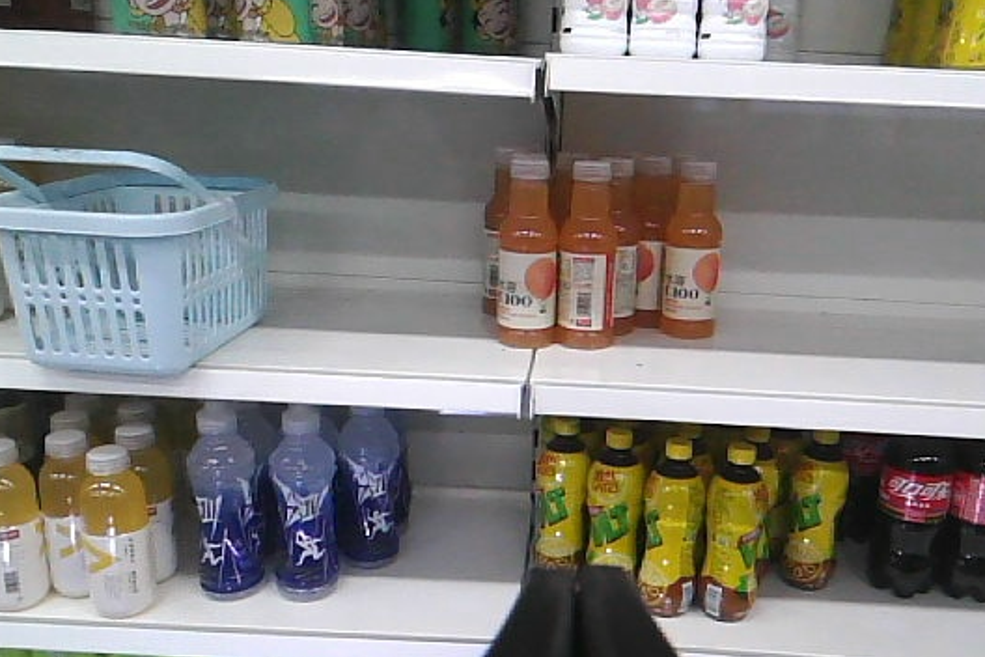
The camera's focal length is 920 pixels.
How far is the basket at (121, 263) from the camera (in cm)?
82.9
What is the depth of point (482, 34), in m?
1.035
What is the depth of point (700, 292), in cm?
104.2
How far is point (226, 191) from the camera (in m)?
1.024
